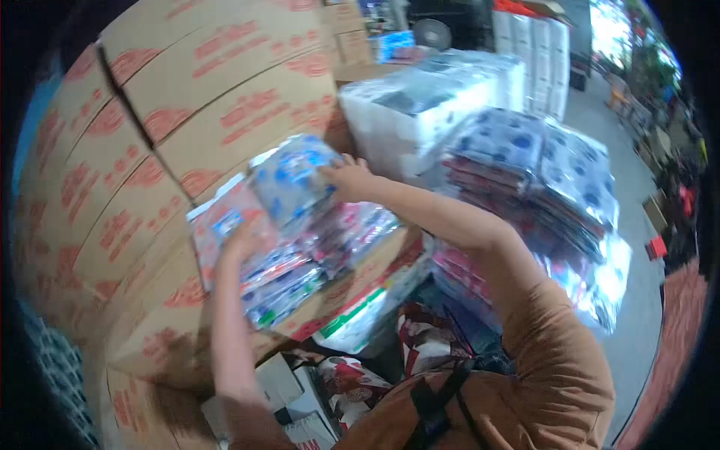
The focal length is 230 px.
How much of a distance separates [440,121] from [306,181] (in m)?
0.36

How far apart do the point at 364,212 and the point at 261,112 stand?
0.43 meters

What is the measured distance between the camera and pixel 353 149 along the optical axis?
82.5 cm

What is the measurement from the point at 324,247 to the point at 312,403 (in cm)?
46.8

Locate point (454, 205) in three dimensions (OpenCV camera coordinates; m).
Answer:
(0.127, -0.024, 0.304)

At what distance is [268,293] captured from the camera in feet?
1.50

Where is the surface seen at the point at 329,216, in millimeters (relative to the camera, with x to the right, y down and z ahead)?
(-74, -14, 497)

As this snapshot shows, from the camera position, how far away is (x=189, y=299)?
40.4 centimetres

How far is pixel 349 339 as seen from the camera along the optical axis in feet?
2.21

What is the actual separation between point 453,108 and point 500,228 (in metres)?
0.41

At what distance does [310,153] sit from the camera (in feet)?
1.79

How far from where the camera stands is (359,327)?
2.181ft

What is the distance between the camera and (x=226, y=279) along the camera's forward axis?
310mm

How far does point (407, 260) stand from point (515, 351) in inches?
19.54

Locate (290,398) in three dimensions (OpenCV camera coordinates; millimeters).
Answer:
(-227, 549, 540)

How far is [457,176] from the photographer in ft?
1.59

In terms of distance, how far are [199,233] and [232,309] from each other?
310 mm

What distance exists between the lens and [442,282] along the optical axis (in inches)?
26.67
